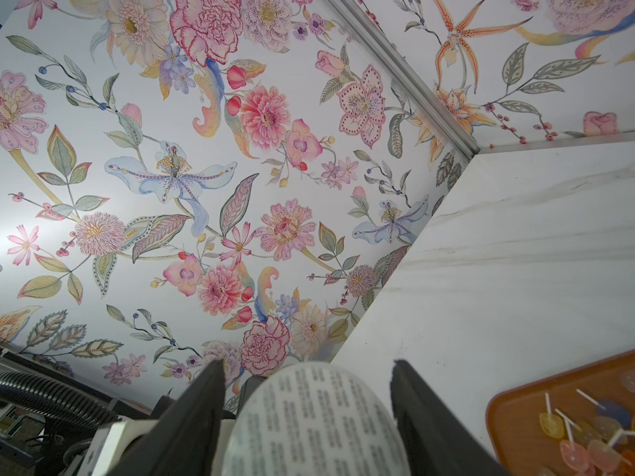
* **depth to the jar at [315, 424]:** 7.8 centimeters.
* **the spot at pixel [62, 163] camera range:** 53.1 centimeters.
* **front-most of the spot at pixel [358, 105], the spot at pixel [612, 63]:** The spot at pixel [612, 63].
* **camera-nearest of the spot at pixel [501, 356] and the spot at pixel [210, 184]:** The spot at pixel [501, 356].
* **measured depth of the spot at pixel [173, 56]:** 54.9 centimeters.
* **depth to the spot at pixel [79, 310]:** 59.3 centimeters.
